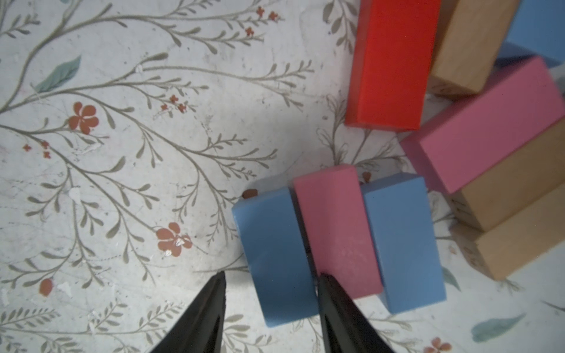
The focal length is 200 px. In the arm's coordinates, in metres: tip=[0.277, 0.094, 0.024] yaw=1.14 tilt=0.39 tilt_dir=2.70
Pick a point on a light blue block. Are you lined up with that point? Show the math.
Light blue block: at (272, 254)
Spot straight below the gripper: (275, 282)
Error right in the image ~ -0.001 m
Error up in the image ~ 0.015 m
Image right, in the arm's axes = (cos(yaw), sin(yaw)) = (cos(1.14), sin(1.14)) = (0.418, 0.909)
Image up, in the arm's axes = (-sin(yaw), cos(yaw)) = (-0.909, 0.418)
Move = error right * image right + error up * image up = -0.001 * (0.418, 0.909) + 0.015 * (-0.909, 0.418) = (-0.014, 0.005) m
New position = tip + move = (0.277, 0.094) + (-0.014, 0.005) = (0.263, 0.099) m
Length of the move = sqrt((-0.014)**2 + 0.005**2) = 0.015 m
Lined up (within 0.02 m)? 0.015 < 0.02, so yes
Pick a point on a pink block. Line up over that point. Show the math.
Pink block: at (333, 229)
Spot straight below the gripper: (275, 282)
Error right in the image ~ 0.028 m
Error up in the image ~ 0.026 m
Image right, in the arm's axes = (cos(yaw), sin(yaw)) = (cos(1.14), sin(1.14)) = (0.418, 0.909)
Image up, in the arm's axes = (-sin(yaw), cos(yaw)) = (-0.909, 0.418)
Move = error right * image right + error up * image up = 0.028 * (0.418, 0.909) + 0.026 * (-0.909, 0.418) = (-0.012, 0.036) m
New position = tip + move = (0.277, 0.094) + (-0.012, 0.036) = (0.265, 0.130) m
Length of the move = sqrt((-0.012)**2 + 0.036**2) = 0.038 m
Lined up to begin with (within 0.02 m)? 0.038 >= 0.02, so no
